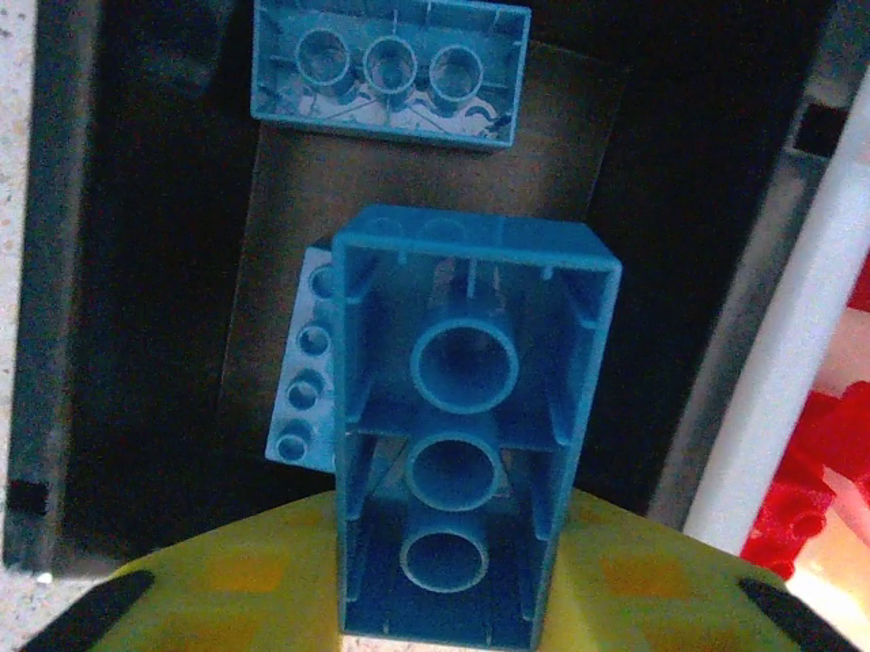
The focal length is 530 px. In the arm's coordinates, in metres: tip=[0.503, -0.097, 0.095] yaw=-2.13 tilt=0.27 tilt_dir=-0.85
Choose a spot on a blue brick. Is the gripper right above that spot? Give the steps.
Blue brick: at (469, 463)
Where the gripper would land: (442, 519)
Error right in the image ≈ 0.003 m
Error up in the image ≈ 0.017 m
Image right, in the arm's axes = (cos(yaw), sin(yaw)) = (cos(-2.13), sin(-2.13)) = (-0.531, -0.848)
Image up, in the arm's axes = (-sin(yaw), cos(yaw)) = (0.848, -0.531)
Move = error right × image right + error up × image up = 0.003 × (-0.531, -0.848) + 0.017 × (0.848, -0.531) = (0.013, -0.012) m
New position = tip + move = (0.503, -0.097) + (0.013, -0.012) = (0.516, -0.109) m
Distance to move = √(0.013² + (-0.012)²) = 0.018 m
Lined up (within 0.02 m)? 0.018 < 0.02, so yes
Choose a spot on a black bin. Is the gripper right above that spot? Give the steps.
Black bin: at (151, 272)
Where the gripper would land: (442, 519)
Error right in the image ≈ -0.058 m
Error up in the image ≈ 0.042 m
Image right, in the arm's axes = (cos(yaw), sin(yaw)) = (cos(-2.13), sin(-2.13)) = (-0.531, -0.848)
Image up, in the arm's axes = (-sin(yaw), cos(yaw)) = (0.848, -0.531)
Move = error right × image right + error up × image up = -0.058 × (-0.531, -0.848) + 0.042 × (0.848, -0.531) = (0.066, 0.027) m
New position = tip + move = (0.503, -0.097) + (0.066, 0.027) = (0.569, -0.070) m
Distance to move = √(0.066² + 0.027²) = 0.071 m
Lined up (within 0.02 m)? 0.071 ≥ 0.02, so no
